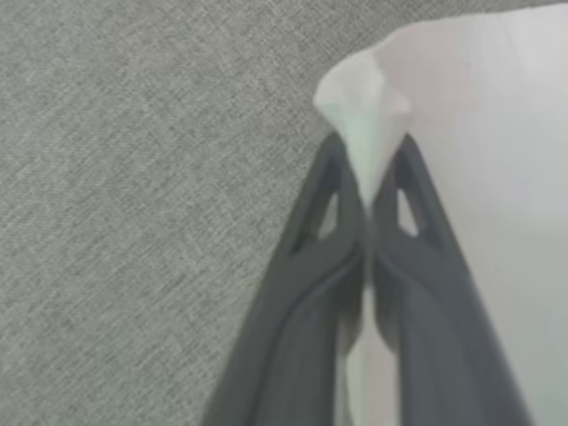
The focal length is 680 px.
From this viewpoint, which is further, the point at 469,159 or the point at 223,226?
the point at 223,226

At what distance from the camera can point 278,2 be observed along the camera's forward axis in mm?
174

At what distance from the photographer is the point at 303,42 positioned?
0.559 ft

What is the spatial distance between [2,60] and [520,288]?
0.500 ft

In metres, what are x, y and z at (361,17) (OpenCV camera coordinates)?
(0.019, -0.049, 0.166)

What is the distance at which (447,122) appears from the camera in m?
0.15

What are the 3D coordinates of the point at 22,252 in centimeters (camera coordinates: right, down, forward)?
(-6.5, 0.9, 18.8)

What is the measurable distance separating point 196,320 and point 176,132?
47 millimetres

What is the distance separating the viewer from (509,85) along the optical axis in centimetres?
14.8

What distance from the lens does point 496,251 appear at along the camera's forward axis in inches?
5.84

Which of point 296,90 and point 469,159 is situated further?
point 296,90

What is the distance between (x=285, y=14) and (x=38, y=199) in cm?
8.0

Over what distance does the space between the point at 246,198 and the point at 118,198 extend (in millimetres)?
34

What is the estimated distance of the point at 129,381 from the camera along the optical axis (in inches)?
6.92

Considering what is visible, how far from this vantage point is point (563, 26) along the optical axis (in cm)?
14.5

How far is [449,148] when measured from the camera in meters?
0.15

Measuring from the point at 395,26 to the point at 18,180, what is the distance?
107 mm

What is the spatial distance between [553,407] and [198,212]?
0.09 metres

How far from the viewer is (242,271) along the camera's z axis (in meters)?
0.17

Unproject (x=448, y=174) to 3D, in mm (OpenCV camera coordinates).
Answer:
(37, -8, 150)
